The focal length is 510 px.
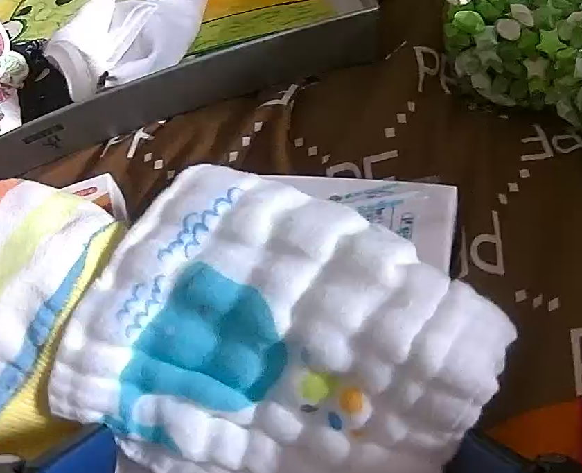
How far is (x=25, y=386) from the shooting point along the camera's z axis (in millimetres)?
135

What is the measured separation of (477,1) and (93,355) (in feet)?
0.659

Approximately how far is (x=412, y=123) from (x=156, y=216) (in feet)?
0.390

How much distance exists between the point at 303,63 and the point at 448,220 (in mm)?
118

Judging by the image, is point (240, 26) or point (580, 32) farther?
point (240, 26)

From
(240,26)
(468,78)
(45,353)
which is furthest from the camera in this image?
(240,26)

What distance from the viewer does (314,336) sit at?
0.128 meters

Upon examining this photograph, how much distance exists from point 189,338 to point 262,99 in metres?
0.141

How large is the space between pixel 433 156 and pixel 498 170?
27mm

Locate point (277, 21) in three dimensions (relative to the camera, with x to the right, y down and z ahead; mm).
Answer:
(-7, -129, 290)

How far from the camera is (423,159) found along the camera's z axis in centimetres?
20.4

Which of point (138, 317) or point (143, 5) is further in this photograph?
point (143, 5)

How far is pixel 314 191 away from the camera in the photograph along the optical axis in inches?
7.09

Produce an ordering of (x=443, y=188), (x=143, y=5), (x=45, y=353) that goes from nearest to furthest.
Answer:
(x=45, y=353) → (x=443, y=188) → (x=143, y=5)

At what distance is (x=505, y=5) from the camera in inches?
7.55

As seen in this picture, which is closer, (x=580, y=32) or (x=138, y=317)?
(x=138, y=317)

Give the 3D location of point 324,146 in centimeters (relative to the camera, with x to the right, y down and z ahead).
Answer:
(1.4, -3.9, 21.9)

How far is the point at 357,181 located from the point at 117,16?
165 mm

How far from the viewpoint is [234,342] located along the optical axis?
0.442 feet

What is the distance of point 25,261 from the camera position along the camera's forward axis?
14.4 cm

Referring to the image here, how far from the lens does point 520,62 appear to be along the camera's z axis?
0.647 ft

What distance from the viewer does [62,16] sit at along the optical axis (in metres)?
0.340

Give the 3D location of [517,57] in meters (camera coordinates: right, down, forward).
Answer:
(0.095, -0.079, 0.196)
